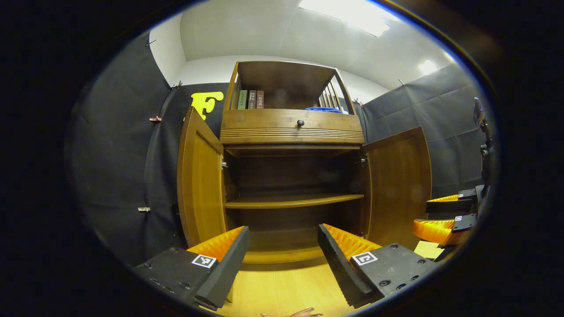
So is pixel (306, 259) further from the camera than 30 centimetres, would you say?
yes

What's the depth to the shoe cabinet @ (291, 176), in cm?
82.6 centimetres

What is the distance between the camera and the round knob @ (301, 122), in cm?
49.3 centimetres

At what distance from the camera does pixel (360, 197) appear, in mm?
499 millimetres

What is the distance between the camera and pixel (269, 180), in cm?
81.1 centimetres

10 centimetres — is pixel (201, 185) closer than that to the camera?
no

